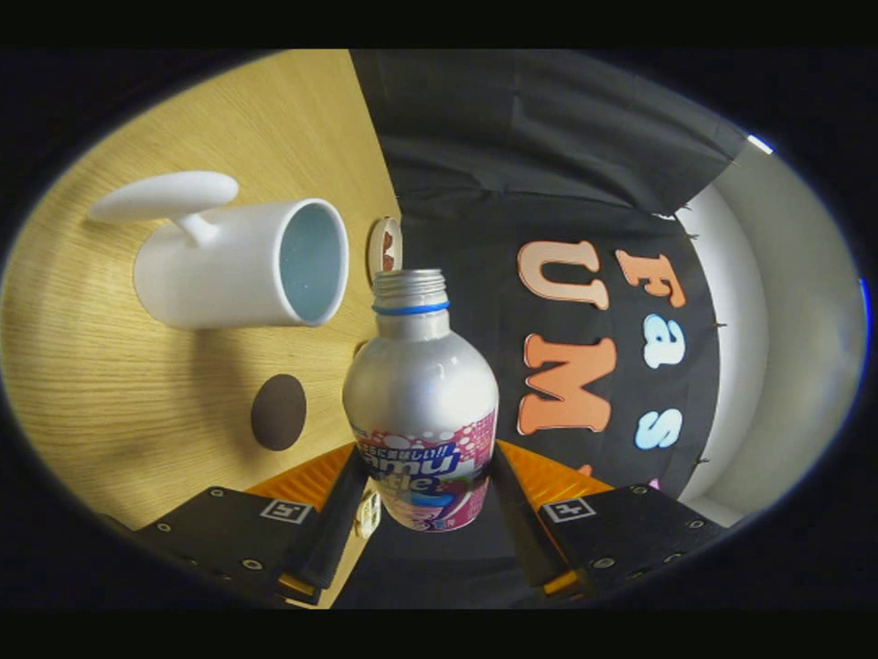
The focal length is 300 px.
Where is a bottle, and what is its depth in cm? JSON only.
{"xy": [420, 403], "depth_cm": 10.1}
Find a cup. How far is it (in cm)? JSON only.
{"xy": [244, 265], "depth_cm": 10.0}
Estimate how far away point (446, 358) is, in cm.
10.7
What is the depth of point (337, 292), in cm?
17.0
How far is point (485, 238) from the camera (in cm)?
88.0
